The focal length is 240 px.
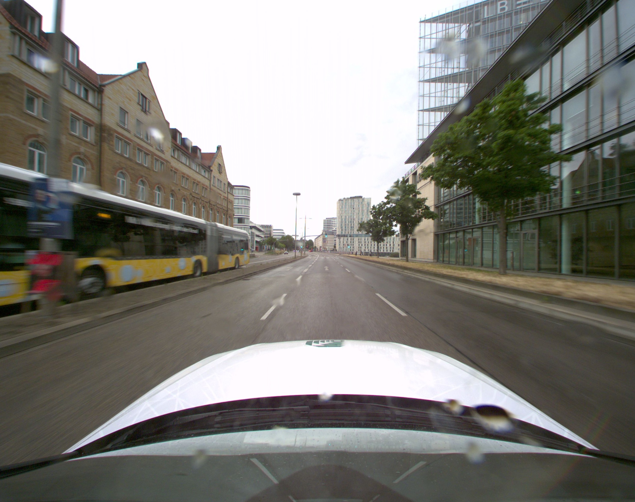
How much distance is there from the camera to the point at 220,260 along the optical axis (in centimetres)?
1590

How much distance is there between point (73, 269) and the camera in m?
5.02

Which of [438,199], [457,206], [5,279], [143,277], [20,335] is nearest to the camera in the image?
[20,335]

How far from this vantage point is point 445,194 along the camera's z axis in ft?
99.9

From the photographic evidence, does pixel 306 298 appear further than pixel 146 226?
No

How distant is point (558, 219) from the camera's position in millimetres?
15347

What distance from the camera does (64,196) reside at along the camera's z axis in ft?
15.8

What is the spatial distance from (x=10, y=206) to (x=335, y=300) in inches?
322

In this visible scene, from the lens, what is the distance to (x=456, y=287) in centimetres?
936

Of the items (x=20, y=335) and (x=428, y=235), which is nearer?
(x=20, y=335)

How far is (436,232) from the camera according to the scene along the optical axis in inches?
1261

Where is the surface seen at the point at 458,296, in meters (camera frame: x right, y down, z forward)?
(4.55, 1.54, 7.91)

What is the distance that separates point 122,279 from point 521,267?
80.2 feet

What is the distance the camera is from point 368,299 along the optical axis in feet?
24.8

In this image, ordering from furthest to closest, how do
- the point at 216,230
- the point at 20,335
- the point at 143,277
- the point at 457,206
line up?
the point at 457,206 → the point at 216,230 → the point at 143,277 → the point at 20,335

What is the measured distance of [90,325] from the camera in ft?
15.2

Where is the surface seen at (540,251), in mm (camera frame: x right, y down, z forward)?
(15547, 112, 16875)

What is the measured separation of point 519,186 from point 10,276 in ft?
60.1

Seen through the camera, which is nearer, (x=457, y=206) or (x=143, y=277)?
(x=143, y=277)

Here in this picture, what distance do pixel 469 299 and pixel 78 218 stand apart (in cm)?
1021

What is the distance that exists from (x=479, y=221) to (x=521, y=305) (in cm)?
2143

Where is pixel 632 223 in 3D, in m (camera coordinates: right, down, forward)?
(20.77, -1.73, 15.87)

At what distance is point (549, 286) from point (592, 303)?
2810 mm
